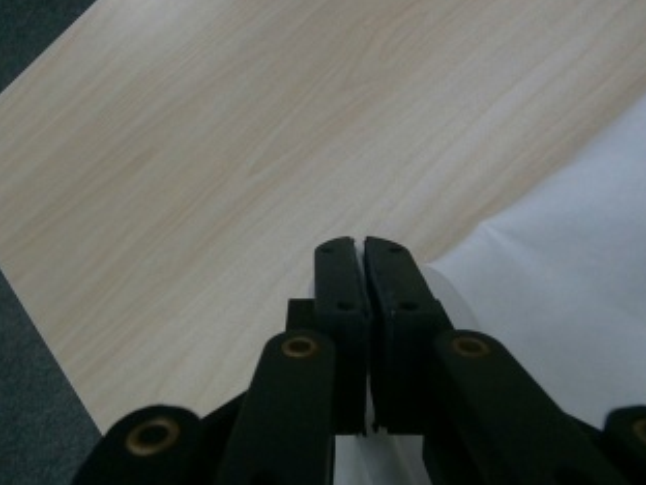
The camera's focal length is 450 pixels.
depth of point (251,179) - 264 millimetres
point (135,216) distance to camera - 276 millimetres
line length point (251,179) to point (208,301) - 75 millimetres
